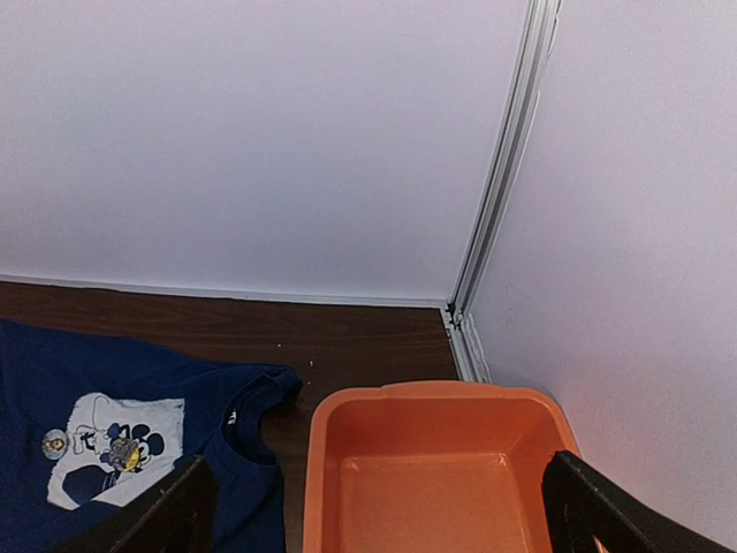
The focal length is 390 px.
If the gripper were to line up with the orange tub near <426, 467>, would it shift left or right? Looks like right.
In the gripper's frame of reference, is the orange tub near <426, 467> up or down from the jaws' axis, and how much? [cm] It's 30.3 cm down in the gripper's frame.
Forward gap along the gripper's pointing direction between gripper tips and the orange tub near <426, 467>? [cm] Close to 24.1 cm.
